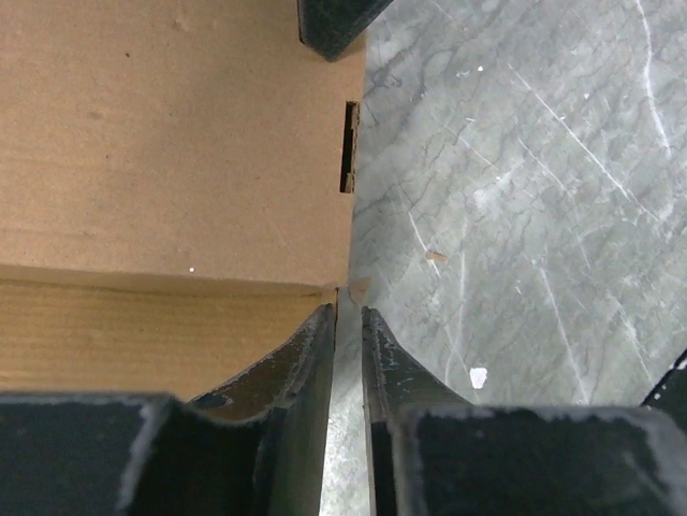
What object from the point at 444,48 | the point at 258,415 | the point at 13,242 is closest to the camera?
the point at 258,415

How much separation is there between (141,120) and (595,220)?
0.199 meters

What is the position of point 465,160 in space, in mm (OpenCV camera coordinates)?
(55, -44, 208)

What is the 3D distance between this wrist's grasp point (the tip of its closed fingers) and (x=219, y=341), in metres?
0.062

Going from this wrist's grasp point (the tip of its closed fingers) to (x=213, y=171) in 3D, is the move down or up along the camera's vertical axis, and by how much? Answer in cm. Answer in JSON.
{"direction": "up", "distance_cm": 4.4}

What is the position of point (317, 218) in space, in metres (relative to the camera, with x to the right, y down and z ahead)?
(-0.008, -0.012, 0.145)

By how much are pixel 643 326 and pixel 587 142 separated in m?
0.095

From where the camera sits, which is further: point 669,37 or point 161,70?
point 669,37

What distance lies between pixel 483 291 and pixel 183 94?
0.145 m

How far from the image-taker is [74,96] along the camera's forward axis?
0.442 feet

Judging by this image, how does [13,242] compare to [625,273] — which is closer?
[13,242]

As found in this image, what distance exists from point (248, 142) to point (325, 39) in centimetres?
3.9

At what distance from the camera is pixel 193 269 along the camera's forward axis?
0.452ft

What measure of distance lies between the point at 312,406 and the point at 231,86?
0.098 meters

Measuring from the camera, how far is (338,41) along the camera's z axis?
14.0 cm

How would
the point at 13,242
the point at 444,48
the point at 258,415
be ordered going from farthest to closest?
1. the point at 444,48
2. the point at 13,242
3. the point at 258,415

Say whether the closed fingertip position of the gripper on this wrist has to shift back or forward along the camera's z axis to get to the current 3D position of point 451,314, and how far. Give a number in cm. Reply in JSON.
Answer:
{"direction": "forward", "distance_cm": 5.6}

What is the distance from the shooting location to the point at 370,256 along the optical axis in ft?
0.656

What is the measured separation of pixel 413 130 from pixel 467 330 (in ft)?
0.303

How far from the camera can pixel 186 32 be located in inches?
5.53

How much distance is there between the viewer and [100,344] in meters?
0.176

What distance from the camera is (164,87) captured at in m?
0.139

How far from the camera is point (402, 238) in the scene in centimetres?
20.2

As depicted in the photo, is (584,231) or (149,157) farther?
(584,231)

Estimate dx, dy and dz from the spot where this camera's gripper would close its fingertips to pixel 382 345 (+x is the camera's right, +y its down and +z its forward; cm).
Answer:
(0.7, 0.1, -4.4)

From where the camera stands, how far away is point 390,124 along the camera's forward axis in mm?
203

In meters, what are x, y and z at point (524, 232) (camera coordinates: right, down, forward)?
(0.084, -0.012, 0.212)
